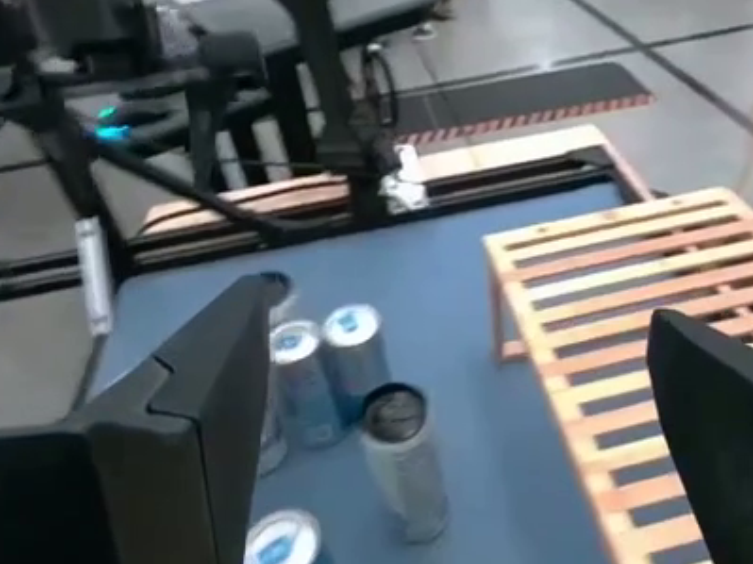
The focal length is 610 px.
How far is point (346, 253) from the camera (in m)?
0.87
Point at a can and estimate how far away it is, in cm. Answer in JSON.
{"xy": [395, 438], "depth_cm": 44.8}
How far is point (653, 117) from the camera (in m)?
2.80
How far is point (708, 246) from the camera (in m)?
0.57
